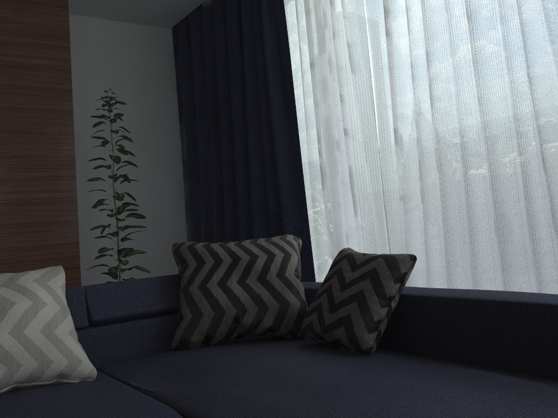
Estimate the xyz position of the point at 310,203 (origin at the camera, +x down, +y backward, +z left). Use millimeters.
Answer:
(-33, -3498, -194)

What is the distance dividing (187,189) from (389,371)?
3209 millimetres

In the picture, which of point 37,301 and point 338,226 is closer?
point 37,301

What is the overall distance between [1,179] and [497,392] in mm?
2601

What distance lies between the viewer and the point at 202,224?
454 centimetres

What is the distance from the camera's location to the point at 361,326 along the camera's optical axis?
1.92m

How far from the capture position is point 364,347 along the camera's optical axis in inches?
74.5

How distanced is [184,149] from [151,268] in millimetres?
1009

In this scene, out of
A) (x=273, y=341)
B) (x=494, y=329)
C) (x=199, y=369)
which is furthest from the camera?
(x=273, y=341)

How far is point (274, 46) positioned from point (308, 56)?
0.96ft

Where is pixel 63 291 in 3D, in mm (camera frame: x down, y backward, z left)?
(302, -2086, 792)

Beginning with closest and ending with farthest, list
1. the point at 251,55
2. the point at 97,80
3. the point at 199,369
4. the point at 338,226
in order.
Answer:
the point at 199,369
the point at 338,226
the point at 251,55
the point at 97,80

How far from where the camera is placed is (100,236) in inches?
152

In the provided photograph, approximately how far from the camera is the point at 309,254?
3422mm

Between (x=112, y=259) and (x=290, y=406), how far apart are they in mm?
3172

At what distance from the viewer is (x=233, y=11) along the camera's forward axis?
155 inches

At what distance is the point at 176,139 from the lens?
4.71m

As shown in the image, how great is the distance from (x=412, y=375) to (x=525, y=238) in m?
1.03

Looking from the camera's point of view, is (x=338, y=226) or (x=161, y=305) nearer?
(x=161, y=305)

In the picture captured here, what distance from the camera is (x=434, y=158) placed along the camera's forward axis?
8.93ft

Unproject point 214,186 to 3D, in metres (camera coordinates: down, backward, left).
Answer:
(-0.17, -4.23, 0.48)

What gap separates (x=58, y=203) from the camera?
3.13m

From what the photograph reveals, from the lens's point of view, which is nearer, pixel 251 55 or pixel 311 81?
pixel 311 81
